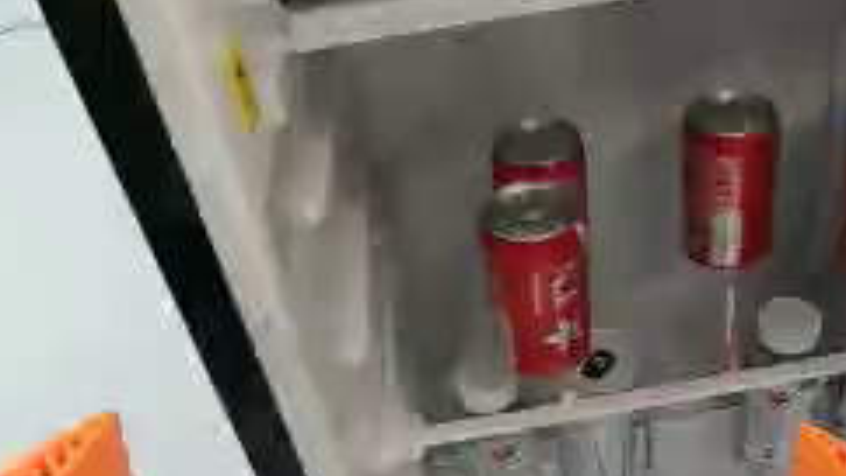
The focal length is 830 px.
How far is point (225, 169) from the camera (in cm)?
25.9
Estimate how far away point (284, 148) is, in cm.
34.3
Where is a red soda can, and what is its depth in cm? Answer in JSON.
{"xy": [533, 236], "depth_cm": 43.5}
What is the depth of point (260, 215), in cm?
28.6
